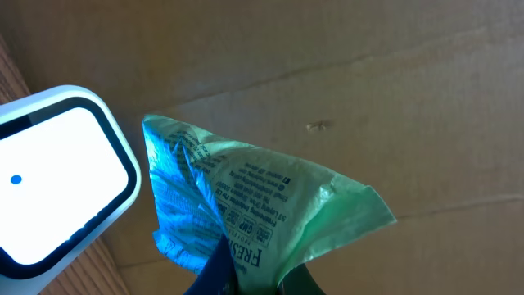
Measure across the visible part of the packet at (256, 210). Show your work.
Physical size ≈ 4.0 cm
Edge pixels: (237, 274), (275, 152)
Size in pixels = √((275 − 237)² + (274 − 152)²) = 128 px
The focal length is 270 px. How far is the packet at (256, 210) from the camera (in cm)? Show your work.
Distance from the camera = focal length × physical size / size in pixels = 270 × 4.0 / 128 = 8.4 cm
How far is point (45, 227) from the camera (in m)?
0.135
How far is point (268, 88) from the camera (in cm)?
21.9
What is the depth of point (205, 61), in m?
0.219
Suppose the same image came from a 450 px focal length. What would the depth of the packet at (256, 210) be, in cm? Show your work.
Distance from the camera = focal length × physical size / size in pixels = 450 × 4.0 / 128 = 14.1 cm
